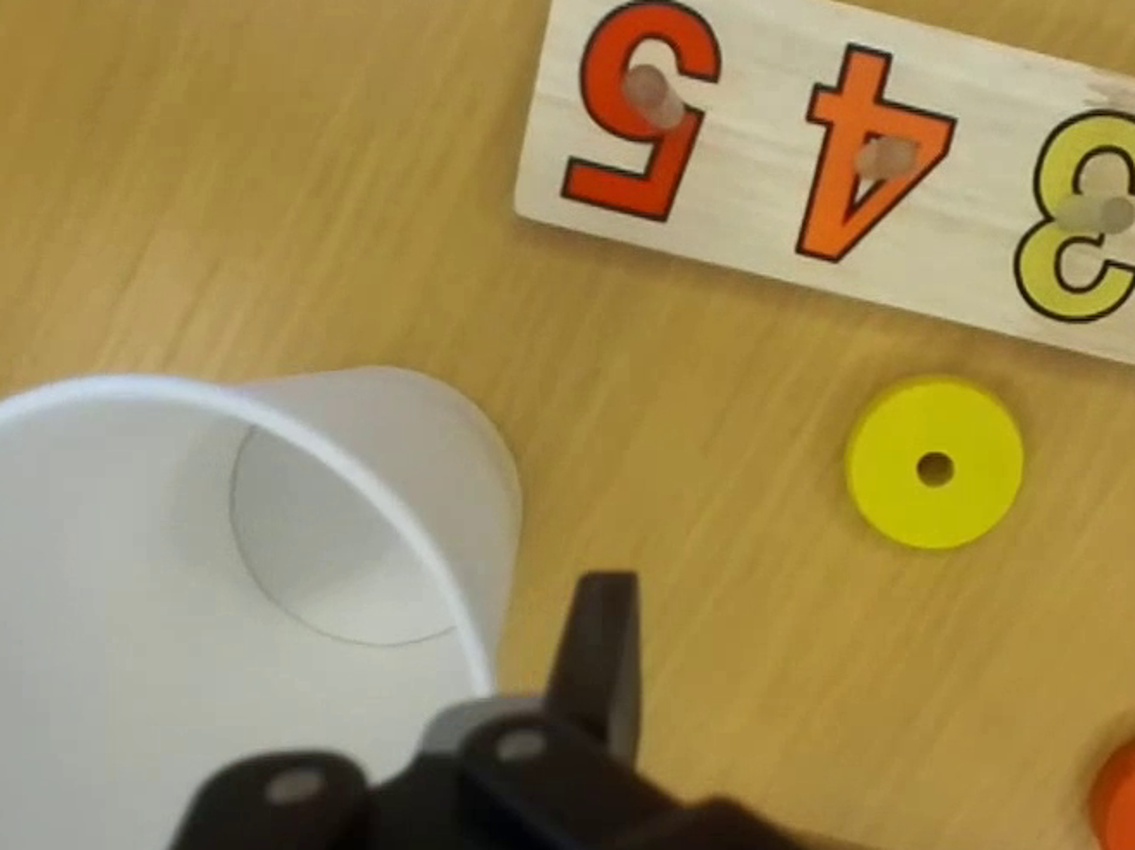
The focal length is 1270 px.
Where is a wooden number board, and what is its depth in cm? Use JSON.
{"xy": [992, 221], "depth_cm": 24.9}
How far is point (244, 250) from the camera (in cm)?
26.2
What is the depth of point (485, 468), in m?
0.242
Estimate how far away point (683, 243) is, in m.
0.250
